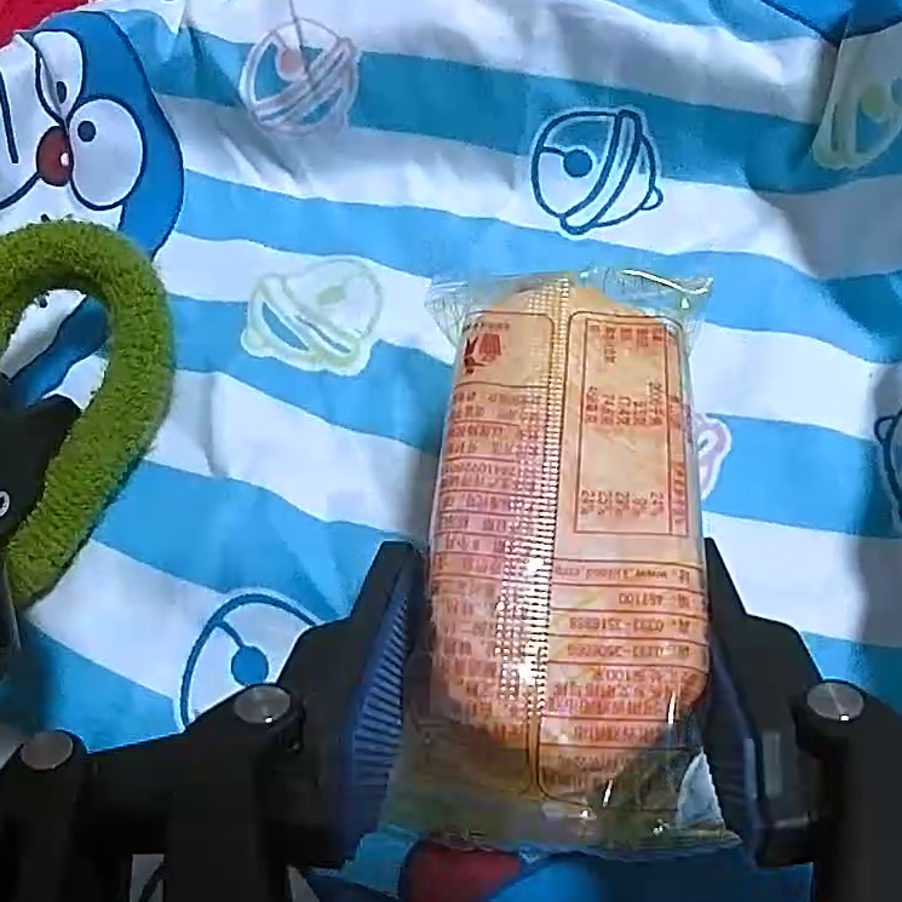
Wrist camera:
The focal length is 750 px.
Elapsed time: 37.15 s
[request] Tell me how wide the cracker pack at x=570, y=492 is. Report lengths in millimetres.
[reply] 38 millimetres
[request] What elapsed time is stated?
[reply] 37.15 s
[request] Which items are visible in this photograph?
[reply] Packaged food, a gripper, a fuzzy green loop and printed striped fabric.
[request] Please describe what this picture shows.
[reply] A black two-jawed gripper is positioned around a clear-wrapped food item printed with red text, above blue and white striped fabric with cartoon designs, with a fuzzy green loop at the left.
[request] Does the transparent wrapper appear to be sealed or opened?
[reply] The transparent wrapper appears to be sealed.
